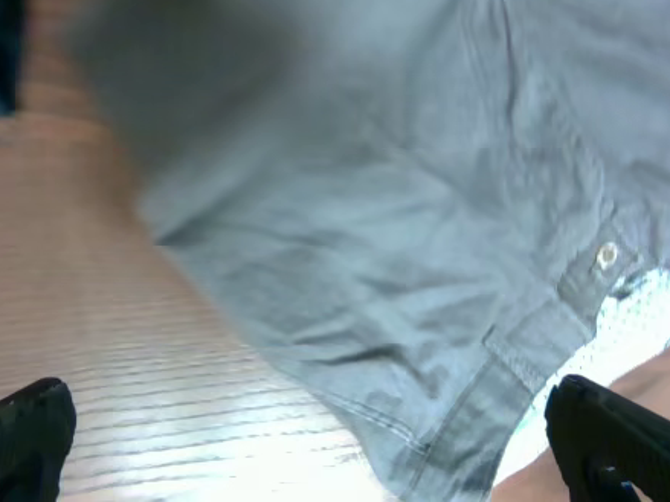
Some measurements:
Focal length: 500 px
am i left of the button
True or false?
true
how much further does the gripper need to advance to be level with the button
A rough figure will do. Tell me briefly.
20 cm along the approach axis.
